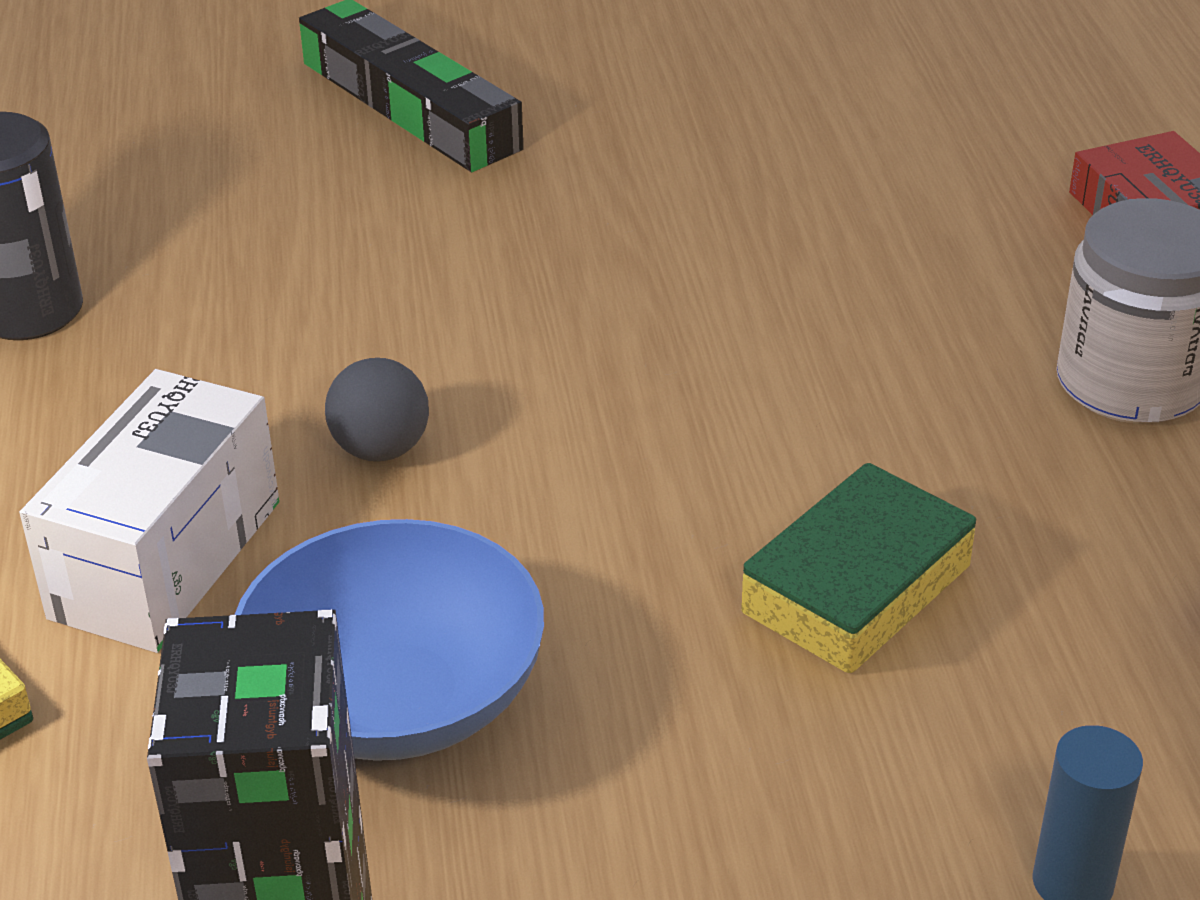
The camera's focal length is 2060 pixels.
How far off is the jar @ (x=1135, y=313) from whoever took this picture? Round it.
110 centimetres
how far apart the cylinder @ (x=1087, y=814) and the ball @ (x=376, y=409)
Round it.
44 centimetres
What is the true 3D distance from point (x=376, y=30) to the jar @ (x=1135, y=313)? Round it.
60 centimetres
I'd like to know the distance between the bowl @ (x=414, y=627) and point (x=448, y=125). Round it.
45 centimetres
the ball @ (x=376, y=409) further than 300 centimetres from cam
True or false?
false
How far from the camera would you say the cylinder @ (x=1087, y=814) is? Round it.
85 centimetres
